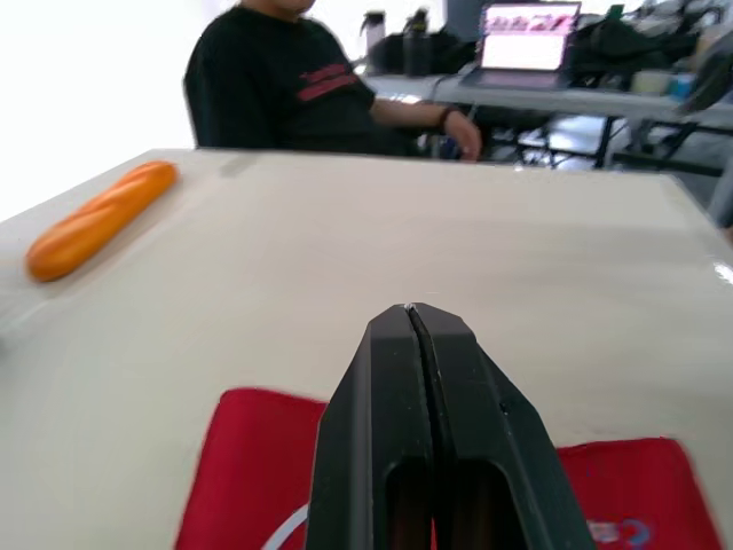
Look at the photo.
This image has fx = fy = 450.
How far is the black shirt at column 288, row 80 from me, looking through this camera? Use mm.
841 mm
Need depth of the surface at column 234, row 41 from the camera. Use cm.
78.7 cm
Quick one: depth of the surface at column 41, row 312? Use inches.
13.8 in
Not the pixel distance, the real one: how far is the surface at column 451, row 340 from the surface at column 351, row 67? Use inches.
41.5 in
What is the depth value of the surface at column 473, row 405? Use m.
0.062 m
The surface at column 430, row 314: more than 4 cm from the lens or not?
yes
